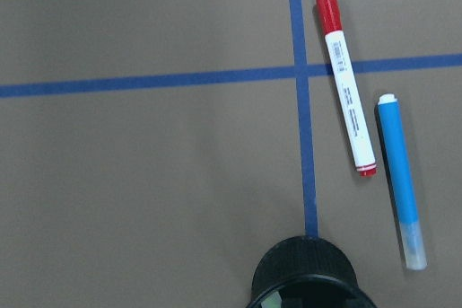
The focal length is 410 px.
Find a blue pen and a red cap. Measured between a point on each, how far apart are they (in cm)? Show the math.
Blue pen: at (389, 113), depth: about 32.0 cm
Red cap: at (327, 7), depth: about 32.5 cm
Offset across the image: about 9.6 cm
Depth offset = 32.5 - 32.0 = 0.5 cm
Distance = sqrt(offset across the image^2 + depth offset^2) = sqrt(9.6^2 + 0.5^2) = 9.6 cm
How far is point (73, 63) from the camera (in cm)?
33.2
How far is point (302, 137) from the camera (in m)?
0.330
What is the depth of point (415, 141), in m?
0.331
